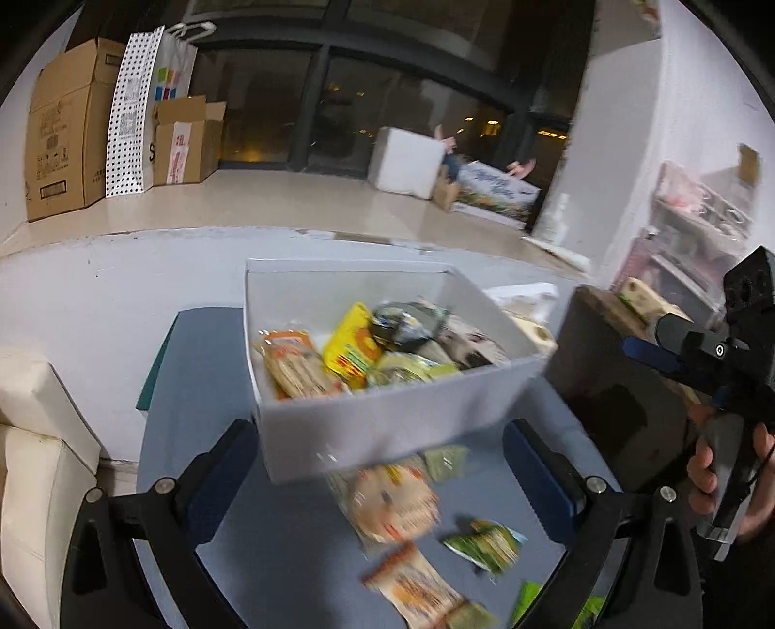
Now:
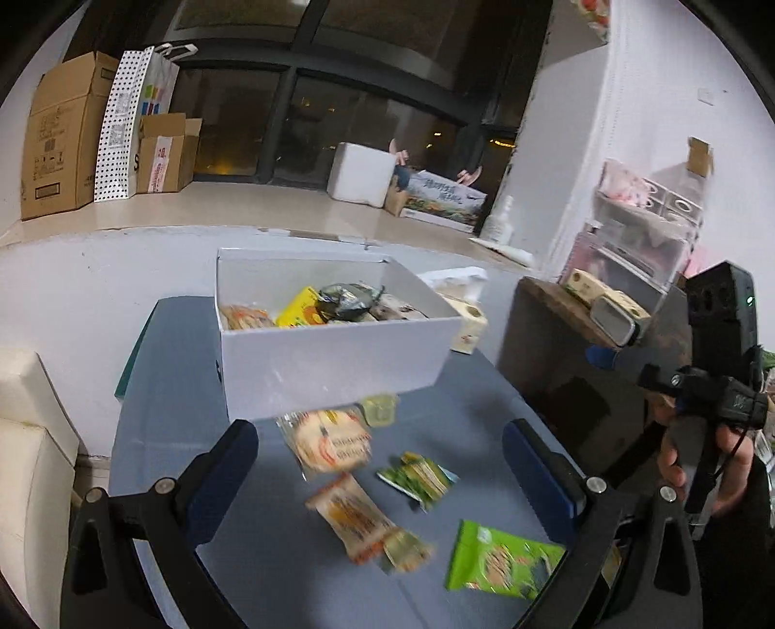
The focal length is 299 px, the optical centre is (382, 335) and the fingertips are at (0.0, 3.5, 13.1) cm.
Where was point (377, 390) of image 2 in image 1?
[442, 436]
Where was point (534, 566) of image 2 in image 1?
[585, 622]
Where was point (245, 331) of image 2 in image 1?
[294, 399]
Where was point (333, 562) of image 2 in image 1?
out of view
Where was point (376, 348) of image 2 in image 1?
[446, 400]
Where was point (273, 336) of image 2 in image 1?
[329, 404]
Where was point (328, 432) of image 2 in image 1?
[390, 498]
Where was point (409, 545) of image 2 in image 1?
[475, 620]
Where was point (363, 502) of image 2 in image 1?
[429, 578]
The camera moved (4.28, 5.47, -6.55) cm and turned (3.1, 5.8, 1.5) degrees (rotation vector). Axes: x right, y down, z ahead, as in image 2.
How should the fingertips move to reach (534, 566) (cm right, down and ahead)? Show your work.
Same point in image 1: (585, 622)
Lens distortion: too large to triangulate
Depth by eye: about 19.9 cm
Right of the camera: about 15.2 cm
Down from the camera: about 23.0 cm
From the fingertips = (right, down, depth) - fingertips = (15.2, 23.0, 19.9) - (0.0, 3.5, 13.1) = (15.2, 19.5, 6.8) cm
If I closed now, would that point be between the fingertips? no
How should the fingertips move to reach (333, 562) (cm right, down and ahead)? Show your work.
Same point in image 1: out of view, so can't triangulate
Depth by eye: about 19.4 cm
Right of the camera: about -4.1 cm
Down from the camera: about 19.0 cm
From the fingertips = (right, down, depth) - fingertips = (-4.1, 19.0, 19.4) - (0.0, 3.5, 13.1) = (-4.1, 15.5, 6.3) cm
If I closed now, would that point be between the fingertips? no
